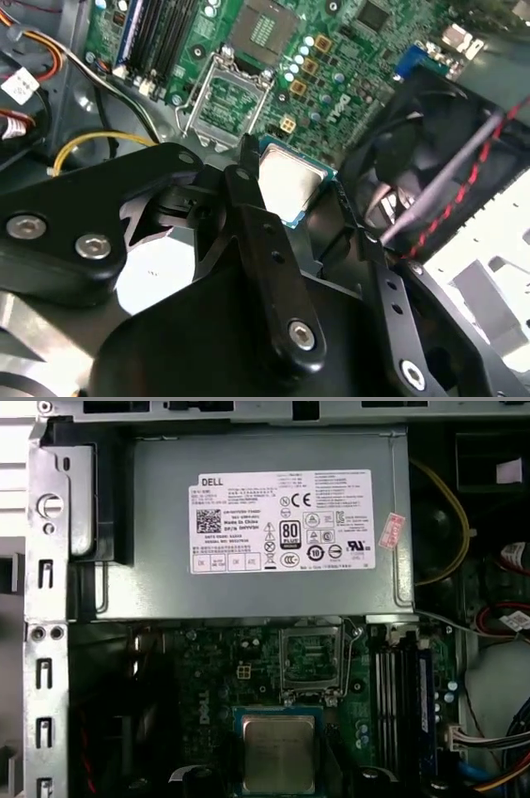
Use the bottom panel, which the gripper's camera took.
Find the true width of the power supply at x=267, y=521. In cm, please. Round it. Number only. -> 8
How long is the power supply at x=267, y=521 from one end to the other, in cm? Round it. Number only. -> 12
How far does the power supply at x=267, y=521 lie from the point of view of this shot, in cm? Round it. Number only. -> 16
